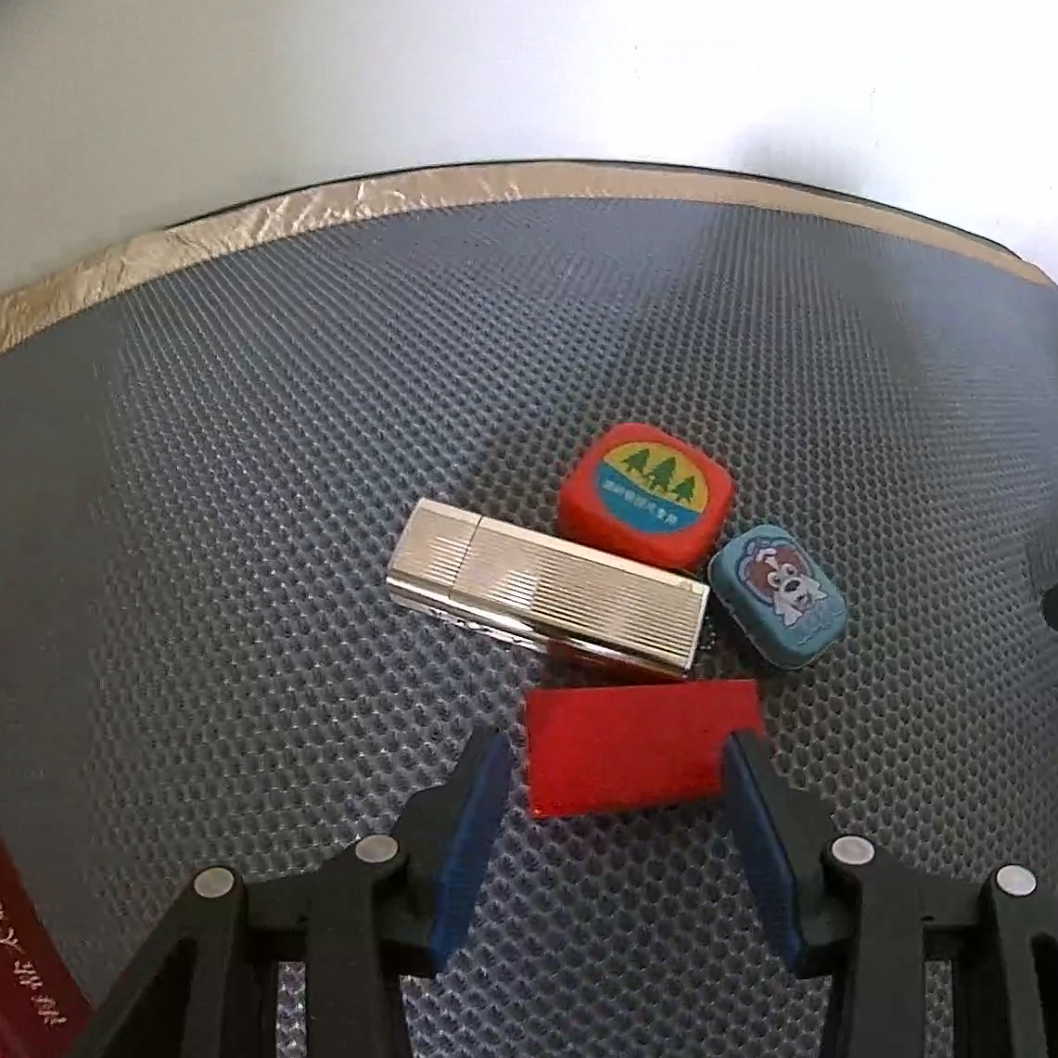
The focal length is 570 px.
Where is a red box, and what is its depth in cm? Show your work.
Pixel: (646, 497)
Edges: (573, 469), (722, 522)
Span in pixels = sqrt((722 - 573)^2 + (522 - 469)^2) = 158 px
Actual span: about 4.3 cm
Depth = focal length * actual span / span in pixels = 570 * 4.3 / 158 = 15.5 cm
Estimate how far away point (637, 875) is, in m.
0.13
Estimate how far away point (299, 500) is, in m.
0.16
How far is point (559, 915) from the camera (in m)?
0.12
